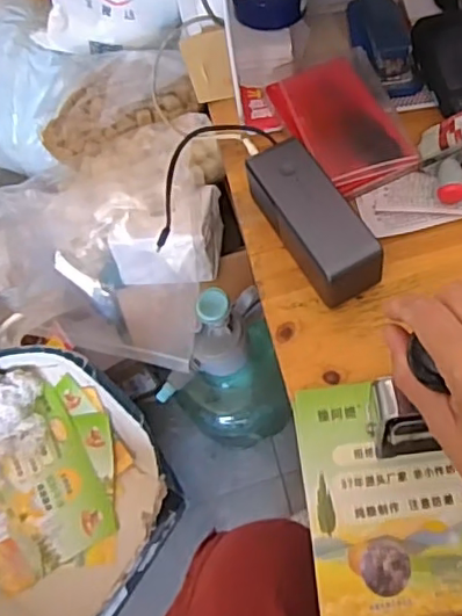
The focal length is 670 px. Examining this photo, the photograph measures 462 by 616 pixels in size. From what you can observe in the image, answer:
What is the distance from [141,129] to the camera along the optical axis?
880mm

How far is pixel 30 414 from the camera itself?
890 millimetres

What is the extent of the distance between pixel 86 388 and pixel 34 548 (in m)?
0.187

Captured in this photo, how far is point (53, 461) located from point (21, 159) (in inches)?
20.59

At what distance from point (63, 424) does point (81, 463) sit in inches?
2.15

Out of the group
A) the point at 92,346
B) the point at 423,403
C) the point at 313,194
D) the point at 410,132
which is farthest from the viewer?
the point at 92,346

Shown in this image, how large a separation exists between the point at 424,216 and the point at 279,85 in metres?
0.176

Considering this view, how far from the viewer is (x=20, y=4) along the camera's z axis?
108.9 centimetres

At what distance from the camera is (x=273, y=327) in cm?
50.7

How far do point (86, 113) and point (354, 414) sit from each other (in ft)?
2.094

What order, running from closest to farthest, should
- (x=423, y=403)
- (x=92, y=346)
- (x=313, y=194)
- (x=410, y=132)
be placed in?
(x=423, y=403)
(x=313, y=194)
(x=410, y=132)
(x=92, y=346)

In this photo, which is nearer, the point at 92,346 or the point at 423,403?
the point at 423,403

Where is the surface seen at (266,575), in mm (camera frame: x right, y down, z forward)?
(26, 172, 462)

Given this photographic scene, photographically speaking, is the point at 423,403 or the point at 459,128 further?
the point at 459,128

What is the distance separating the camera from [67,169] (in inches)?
36.58

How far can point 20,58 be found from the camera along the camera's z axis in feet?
3.480

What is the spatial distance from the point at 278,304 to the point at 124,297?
38.9 centimetres

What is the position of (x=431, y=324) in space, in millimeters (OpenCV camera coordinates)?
(96, 7, 312)

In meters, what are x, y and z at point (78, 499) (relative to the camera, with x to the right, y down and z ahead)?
(-0.178, 0.223, 0.866)

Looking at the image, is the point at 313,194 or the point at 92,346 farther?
the point at 92,346

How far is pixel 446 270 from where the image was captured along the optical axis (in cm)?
50.3

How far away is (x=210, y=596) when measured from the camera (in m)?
0.474

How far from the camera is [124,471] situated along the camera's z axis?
865 mm
